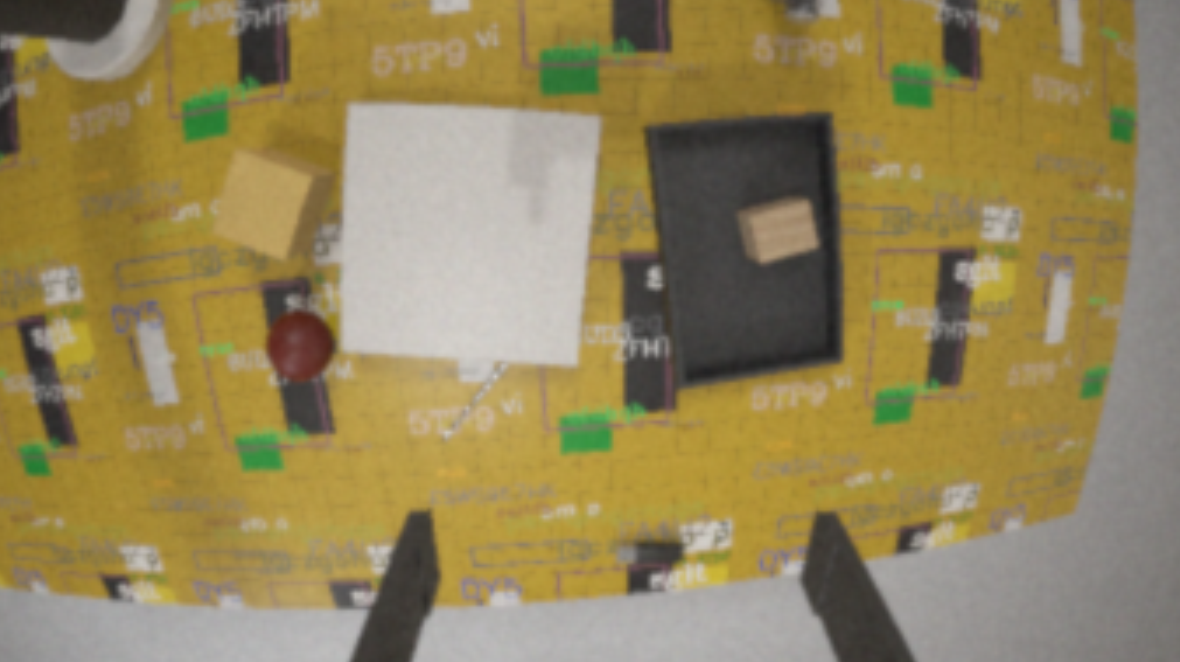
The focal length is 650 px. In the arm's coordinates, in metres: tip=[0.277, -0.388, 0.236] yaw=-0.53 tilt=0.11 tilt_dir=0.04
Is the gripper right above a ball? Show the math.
Ball: pixel (299, 345)
Spot straight below the gripper: (570, 324)
Error right in the image ≈ -0.143 m
Error up in the image ≈ -0.005 m
Image right, in the arm's axes = (cos(yaw), sin(yaw)) = (cos(-0.53), sin(-0.53)) = (0.863, -0.506)
Image up, in the arm's axes = (-sin(yaw), cos(yaw)) = (0.506, 0.863)
Move = error right × image right + error up × image up = -0.143 × (0.863, -0.506) + (-0.005) × (0.506, 0.863) = (-0.126, 0.068) m
New position = tip + move = (0.277, -0.388) + (-0.126, 0.068) = (0.151, -0.320) m
Distance to move = √((-0.126)² + 0.068²) = 0.143 m
Lined up (within 0.02 m)? 0.143 ≥ 0.02, so no
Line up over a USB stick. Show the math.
USB stick: pixel (649, 551)
Spot straight below the gripper: (570, 324)
Error right in the image ≈ 0.054 m
Error up in the image ≈ -0.157 m
Image right, in the arm's axes = (cos(yaw), sin(yaw)) = (cos(-0.53), sin(-0.53)) = (0.863, -0.506)
Image up, in the arm's axes = (-sin(yaw), cos(yaw)) = (0.506, 0.863)
Move = error right × image right + error up × image up = 0.054 × (0.863, -0.506) + (-0.157) × (0.506, 0.863) = (-0.033, -0.163) m
New position = tip + move = (0.277, -0.388) + (-0.033, -0.163) = (0.244, -0.551) m
Distance to move = √((-0.033)² + (-0.163)²) = 0.166 m
Already lined up (within 0.02 m)? 0.166 ≥ 0.02, so no
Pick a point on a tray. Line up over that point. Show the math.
Tray: pixel (716, 264)
Spot straight below the gripper: (570, 324)
Error right in the image ≈ 0.084 m
Error up in the image ≈ 0.028 m
Image right, in the arm's axes = (cos(yaw), sin(yaw)) = (cos(-0.53), sin(-0.53)) = (0.863, -0.506)
Image up, in the arm's axes = (-sin(yaw), cos(yaw)) = (0.506, 0.863)
Move = error right × image right + error up × image up = 0.084 × (0.863, -0.506) + 0.028 × (0.506, 0.863) = (0.087, -0.018) m
New position = tip + move = (0.277, -0.388) + (0.087, -0.018) = (0.364, -0.406) m
Distance to move = √(0.087² + (-0.018)²) = 0.089 m
Already lined up (within 0.02 m)? 0.089 ≥ 0.02, so no
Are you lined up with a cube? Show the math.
Cube: pixel (271, 201)
Spot straight below the gripper: (570, 324)
Error right in the image ≈ -0.148 m
Error up in the image ≈ 0.071 m
Image right, in the arm's axes = (cos(yaw), sin(yaw)) = (cos(-0.53), sin(-0.53)) = (0.863, -0.506)
Image up, in the arm's axes = (-sin(yaw), cos(yaw)) = (0.506, 0.863)
Move = error right × image right + error up × image up = -0.148 × (0.863, -0.506) + 0.071 × (0.506, 0.863) = (-0.092, 0.136) m
New position = tip + move = (0.277, -0.388) + (-0.092, 0.136) = (0.185, -0.252) m
Distance to move = √((-0.092)² + 0.136²) = 0.164 m
Lined up (within 0.02 m)? 0.164 ≥ 0.02, so no
